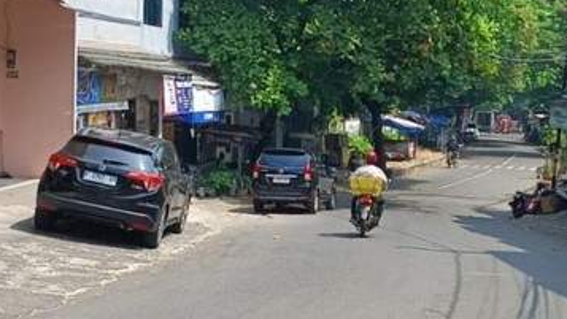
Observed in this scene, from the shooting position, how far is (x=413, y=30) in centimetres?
3023

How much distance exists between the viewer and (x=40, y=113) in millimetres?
20650

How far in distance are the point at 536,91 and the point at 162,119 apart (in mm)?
52440

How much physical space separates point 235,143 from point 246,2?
4950mm

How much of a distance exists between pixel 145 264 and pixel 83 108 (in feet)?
26.7

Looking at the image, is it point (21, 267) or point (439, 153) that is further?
point (439, 153)

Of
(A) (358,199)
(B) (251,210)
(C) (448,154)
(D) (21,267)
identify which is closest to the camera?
(D) (21,267)

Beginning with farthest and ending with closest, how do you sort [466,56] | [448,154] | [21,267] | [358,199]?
1. [448,154]
2. [466,56]
3. [358,199]
4. [21,267]

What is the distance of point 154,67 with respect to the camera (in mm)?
26013

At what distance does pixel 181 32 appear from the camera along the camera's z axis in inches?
1193

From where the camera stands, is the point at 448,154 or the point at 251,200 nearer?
the point at 251,200

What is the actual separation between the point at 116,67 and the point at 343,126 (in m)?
28.6

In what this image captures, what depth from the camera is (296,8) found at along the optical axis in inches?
1205

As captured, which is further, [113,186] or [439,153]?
[439,153]

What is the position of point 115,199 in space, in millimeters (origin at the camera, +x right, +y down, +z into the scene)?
(-2367, 557, 15092)

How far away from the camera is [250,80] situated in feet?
97.4

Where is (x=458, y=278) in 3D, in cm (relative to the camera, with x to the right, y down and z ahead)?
(238, 162, 1418)

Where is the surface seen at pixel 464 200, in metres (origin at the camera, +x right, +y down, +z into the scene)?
(6.45, 1.48, 37.07)

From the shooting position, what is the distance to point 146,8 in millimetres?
28758

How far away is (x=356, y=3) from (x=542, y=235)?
9.63 metres

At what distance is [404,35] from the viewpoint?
3075 cm

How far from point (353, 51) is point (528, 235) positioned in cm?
879

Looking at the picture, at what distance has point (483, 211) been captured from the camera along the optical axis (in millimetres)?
32508
